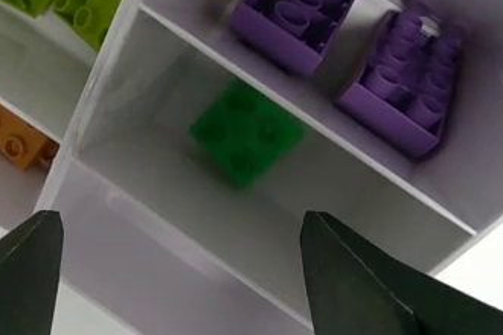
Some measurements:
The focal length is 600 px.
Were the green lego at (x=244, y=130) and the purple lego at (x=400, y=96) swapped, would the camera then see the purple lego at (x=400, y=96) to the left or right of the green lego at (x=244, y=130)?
left
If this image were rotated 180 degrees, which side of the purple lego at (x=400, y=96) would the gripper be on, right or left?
right
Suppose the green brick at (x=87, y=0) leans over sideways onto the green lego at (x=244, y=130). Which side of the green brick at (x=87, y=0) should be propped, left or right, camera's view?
right
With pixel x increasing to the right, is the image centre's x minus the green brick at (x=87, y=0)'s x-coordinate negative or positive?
positive
